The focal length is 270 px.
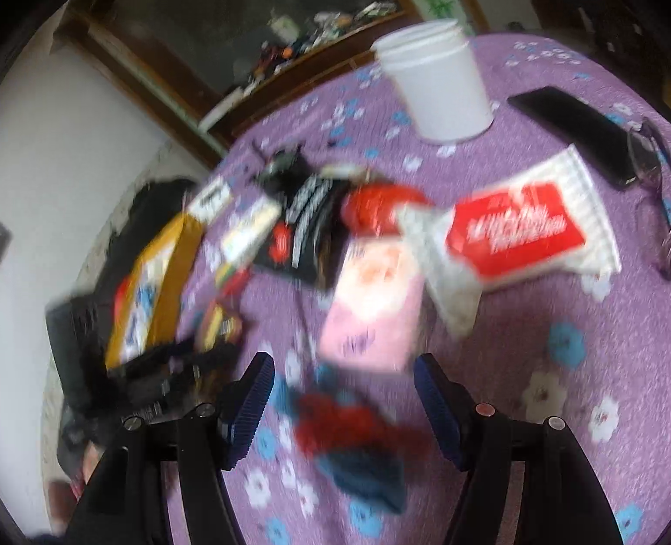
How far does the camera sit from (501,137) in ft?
0.572

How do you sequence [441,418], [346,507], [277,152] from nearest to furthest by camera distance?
[441,418], [346,507], [277,152]

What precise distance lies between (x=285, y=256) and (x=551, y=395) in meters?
0.188

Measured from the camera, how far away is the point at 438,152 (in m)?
0.206

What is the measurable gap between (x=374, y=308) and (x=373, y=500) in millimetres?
91

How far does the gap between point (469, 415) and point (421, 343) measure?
0.190 ft

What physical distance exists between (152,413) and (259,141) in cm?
57.8

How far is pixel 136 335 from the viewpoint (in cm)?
33.5

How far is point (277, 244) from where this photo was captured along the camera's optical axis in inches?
7.93

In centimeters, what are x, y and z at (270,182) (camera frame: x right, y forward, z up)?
(-6.1, 23.5, 8.5)

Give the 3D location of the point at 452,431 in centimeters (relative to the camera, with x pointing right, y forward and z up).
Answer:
(3.5, 6.4, -4.7)

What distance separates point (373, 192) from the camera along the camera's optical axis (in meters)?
0.170

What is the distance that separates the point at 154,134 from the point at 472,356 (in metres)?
2.081

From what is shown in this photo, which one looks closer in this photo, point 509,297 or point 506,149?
point 509,297

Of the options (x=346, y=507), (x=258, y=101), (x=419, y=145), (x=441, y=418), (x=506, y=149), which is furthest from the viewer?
(x=258, y=101)

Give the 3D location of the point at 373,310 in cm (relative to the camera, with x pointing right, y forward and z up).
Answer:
(1.9, 13.1, -1.9)

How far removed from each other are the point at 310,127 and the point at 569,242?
1.373ft

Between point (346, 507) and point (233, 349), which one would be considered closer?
point (346, 507)

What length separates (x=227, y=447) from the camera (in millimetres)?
62

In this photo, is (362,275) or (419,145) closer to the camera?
(362,275)

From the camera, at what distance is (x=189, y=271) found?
35.8 cm

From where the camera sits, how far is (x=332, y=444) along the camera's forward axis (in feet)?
0.327

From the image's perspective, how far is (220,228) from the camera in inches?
14.93
